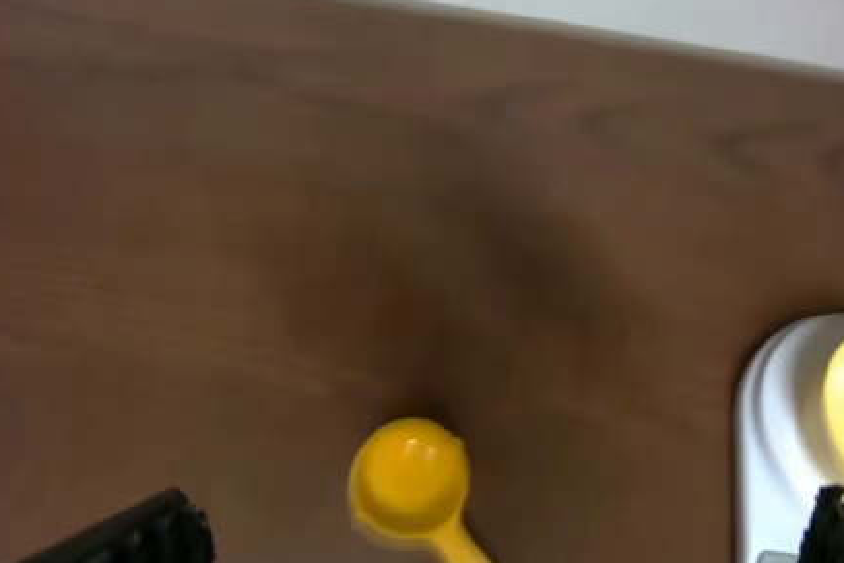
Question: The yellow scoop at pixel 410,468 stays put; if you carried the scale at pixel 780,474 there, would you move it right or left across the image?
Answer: Left.

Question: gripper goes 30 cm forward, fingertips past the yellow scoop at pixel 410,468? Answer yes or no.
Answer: Yes.

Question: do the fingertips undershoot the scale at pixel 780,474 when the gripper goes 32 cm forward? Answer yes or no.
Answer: No.

